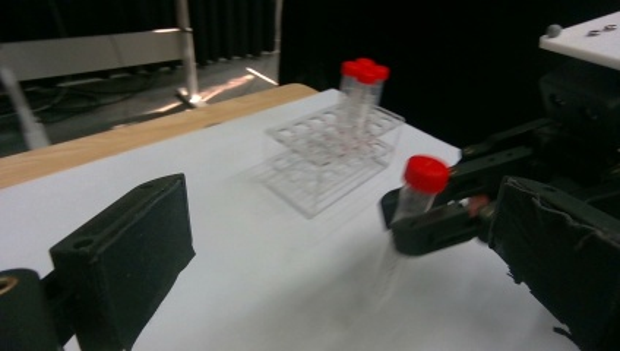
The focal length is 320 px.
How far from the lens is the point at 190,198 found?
1.123 feet

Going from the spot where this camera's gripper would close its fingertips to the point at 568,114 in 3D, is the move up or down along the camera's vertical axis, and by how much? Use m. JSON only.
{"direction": "up", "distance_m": 0.041}

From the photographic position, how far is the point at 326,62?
1481 mm

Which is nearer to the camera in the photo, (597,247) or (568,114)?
(597,247)

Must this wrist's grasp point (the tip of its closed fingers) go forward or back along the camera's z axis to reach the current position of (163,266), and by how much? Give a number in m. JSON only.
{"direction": "back", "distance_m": 0.036}

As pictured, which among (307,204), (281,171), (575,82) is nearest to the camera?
(575,82)

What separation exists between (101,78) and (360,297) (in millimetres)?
2201

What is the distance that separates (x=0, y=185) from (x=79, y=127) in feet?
4.562

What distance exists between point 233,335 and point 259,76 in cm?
218.8

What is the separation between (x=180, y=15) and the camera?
1.555 metres

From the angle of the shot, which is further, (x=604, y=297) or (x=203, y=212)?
(x=203, y=212)

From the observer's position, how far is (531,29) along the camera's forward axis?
751 millimetres

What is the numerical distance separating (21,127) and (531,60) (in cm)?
199.7

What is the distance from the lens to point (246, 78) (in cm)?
219.6

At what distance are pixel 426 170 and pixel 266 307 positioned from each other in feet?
0.572

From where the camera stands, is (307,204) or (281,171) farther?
(281,171)

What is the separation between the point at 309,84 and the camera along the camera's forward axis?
5.172ft

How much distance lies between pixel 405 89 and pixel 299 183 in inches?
34.96

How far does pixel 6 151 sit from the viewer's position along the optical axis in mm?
1318

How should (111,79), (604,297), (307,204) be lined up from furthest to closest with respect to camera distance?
(111,79)
(307,204)
(604,297)

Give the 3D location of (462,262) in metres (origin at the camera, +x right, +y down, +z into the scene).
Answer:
(0.151, 0.086, 0.314)

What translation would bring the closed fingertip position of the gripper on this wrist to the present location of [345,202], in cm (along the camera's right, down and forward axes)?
(3.1, 2.3, 25.2)

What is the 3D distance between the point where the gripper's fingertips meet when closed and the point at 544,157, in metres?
0.141

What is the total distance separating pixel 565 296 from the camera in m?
0.069

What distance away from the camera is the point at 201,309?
246 mm

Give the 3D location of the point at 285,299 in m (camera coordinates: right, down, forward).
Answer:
(-0.020, 0.102, 0.262)

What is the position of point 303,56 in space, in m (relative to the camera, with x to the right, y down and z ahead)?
(-0.032, -0.566, 1.498)
